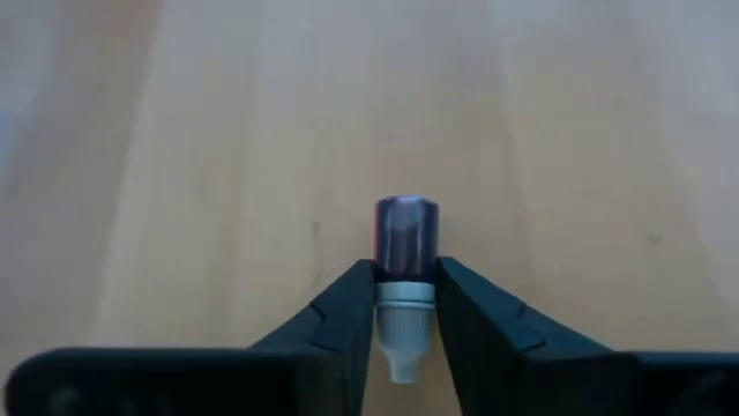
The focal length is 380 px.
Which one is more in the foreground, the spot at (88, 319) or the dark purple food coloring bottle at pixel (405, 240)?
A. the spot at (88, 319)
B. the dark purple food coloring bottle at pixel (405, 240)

B

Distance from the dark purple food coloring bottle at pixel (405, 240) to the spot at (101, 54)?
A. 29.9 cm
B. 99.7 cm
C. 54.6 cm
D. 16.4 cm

D

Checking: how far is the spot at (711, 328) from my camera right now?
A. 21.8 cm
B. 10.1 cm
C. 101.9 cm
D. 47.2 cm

B

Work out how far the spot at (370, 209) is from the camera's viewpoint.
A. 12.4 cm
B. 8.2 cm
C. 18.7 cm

A

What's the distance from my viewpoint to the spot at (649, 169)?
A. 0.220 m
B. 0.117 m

B

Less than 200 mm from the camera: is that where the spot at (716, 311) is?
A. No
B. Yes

B

